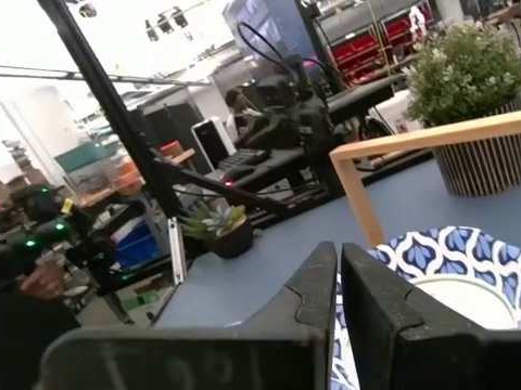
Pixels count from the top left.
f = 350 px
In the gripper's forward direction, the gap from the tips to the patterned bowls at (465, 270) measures 138 mm.
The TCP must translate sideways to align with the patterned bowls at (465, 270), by 115 mm right.
